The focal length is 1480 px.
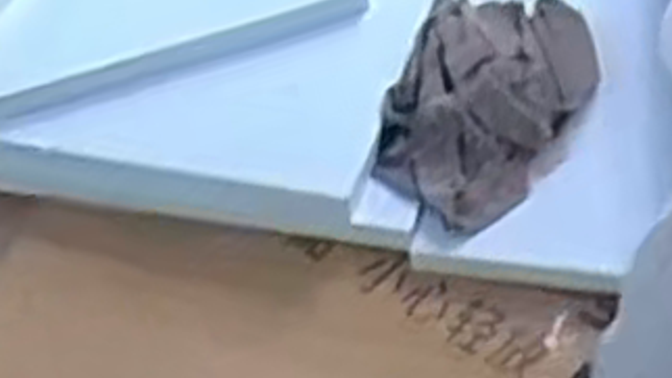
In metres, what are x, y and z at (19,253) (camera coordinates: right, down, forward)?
(-0.180, 0.037, 0.867)

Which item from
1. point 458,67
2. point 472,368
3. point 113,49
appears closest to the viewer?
point 472,368

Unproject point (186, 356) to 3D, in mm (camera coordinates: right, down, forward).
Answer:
(-82, 92, 822)

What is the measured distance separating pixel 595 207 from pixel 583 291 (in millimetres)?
51

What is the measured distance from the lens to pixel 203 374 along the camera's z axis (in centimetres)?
81.6

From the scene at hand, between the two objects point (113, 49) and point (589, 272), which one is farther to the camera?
point (113, 49)

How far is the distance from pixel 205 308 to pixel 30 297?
3.83 inches

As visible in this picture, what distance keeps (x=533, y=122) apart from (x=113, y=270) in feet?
0.859

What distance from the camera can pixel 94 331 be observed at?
2.720 ft

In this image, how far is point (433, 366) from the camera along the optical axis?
2.692 ft

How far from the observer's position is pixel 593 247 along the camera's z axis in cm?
82.6

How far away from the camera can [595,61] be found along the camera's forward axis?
35.63 inches

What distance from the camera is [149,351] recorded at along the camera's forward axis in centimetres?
82.4

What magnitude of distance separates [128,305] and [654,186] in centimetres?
30.7

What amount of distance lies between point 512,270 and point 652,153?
0.111 meters

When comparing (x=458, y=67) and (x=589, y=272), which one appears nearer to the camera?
(x=589, y=272)

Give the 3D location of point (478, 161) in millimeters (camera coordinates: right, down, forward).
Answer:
(85, -16, 878)

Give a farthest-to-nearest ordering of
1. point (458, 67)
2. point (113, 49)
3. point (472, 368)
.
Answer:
point (113, 49) → point (458, 67) → point (472, 368)

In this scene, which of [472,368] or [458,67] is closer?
[472,368]

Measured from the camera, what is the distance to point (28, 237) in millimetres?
873

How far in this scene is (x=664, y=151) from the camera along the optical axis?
2.822 ft

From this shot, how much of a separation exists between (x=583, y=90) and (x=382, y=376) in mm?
220

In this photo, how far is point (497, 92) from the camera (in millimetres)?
895
